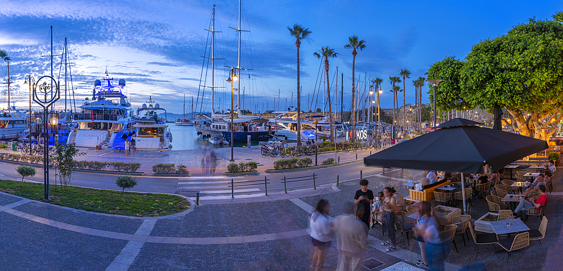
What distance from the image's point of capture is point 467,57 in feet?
61.3

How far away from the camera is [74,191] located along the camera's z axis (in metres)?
13.1

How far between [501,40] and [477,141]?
13.7 m

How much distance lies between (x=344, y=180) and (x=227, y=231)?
32.3 ft

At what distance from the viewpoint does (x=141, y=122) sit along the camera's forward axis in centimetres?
4106

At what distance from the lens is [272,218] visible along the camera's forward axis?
9.91 meters

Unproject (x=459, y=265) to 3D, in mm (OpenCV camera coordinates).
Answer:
(3848, 2803, 6234)

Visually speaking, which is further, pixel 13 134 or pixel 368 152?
pixel 13 134

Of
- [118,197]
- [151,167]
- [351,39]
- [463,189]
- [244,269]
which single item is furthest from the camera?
[351,39]

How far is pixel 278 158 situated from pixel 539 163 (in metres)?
18.8

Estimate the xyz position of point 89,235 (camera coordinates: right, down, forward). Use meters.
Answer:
(-5.32, 2.76, 7.98)

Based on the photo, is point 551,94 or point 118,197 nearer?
point 118,197

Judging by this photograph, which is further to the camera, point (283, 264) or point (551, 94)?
point (551, 94)

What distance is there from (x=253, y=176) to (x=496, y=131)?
1362cm

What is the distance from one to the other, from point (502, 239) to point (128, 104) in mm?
52146

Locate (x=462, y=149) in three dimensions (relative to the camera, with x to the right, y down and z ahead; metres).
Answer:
(4.15, 0.33, 6.62)

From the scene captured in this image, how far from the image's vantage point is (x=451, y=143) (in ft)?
23.5

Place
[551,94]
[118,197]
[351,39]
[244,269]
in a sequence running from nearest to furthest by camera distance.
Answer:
[244,269]
[118,197]
[551,94]
[351,39]

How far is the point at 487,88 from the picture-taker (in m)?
15.9

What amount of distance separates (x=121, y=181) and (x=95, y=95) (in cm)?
4000

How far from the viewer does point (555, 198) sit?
10.7m

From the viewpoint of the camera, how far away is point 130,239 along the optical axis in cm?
785

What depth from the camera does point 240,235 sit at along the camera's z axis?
837 cm
